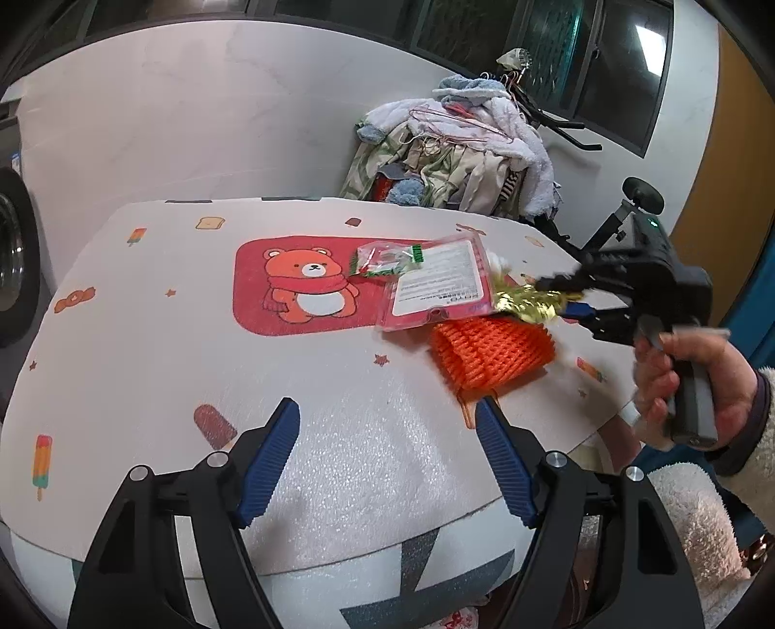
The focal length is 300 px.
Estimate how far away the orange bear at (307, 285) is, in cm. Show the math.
Actual size ≈ 8.7 cm
Edge pixels: (270, 286), (351, 284)
Apparent size = √((351 - 270)² + (286 - 284)²) = 81 px
Distance = focal length · actual size / apparent size = 300 · 8.7 / 81 = 32.2 cm
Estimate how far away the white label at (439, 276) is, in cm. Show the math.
Actual size ≈ 8.5 cm
Edge pixels: (397, 284), (477, 269)
Apparent size = √((477 - 397)² + (284 - 269)²) = 81 px
Distance = focal length · actual size / apparent size = 300 · 8.5 / 81 = 31.5 cm
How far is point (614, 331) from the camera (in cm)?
24.8
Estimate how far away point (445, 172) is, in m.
0.891
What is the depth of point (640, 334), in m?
0.194
